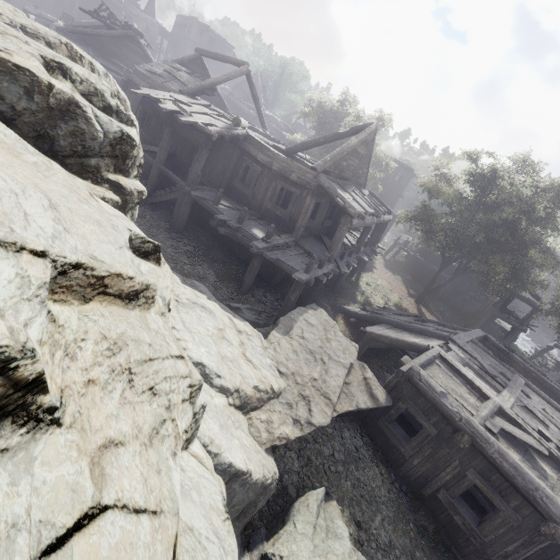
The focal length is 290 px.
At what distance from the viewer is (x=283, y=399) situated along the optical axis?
705 cm

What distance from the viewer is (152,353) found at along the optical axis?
2392 millimetres

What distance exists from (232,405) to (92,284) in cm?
464

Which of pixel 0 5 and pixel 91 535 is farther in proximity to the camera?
pixel 0 5

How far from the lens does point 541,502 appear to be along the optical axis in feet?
22.0

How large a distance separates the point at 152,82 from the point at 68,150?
15534 mm

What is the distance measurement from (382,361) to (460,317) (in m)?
19.0

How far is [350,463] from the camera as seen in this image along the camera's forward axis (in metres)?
8.55

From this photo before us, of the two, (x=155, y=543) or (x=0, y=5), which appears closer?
(x=155, y=543)

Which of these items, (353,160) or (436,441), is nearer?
(436,441)

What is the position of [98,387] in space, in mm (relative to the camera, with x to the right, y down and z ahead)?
(-1173, 695, 1857)

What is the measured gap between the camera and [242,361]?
7.03 m

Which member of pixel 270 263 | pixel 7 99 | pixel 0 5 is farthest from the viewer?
pixel 270 263

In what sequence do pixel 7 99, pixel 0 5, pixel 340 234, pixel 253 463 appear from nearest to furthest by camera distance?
pixel 7 99
pixel 253 463
pixel 0 5
pixel 340 234

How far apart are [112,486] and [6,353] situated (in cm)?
89

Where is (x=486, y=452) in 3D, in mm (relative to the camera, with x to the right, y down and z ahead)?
(5435, 4537, 7487)

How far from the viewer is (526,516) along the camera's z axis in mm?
6933

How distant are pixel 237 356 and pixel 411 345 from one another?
24.3ft

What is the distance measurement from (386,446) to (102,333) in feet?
33.3

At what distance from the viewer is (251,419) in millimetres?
6241

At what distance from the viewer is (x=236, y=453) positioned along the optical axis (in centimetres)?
496

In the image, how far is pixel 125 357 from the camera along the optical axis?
2172mm

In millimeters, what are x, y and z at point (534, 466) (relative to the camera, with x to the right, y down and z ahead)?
(7005, 5135, 7818)
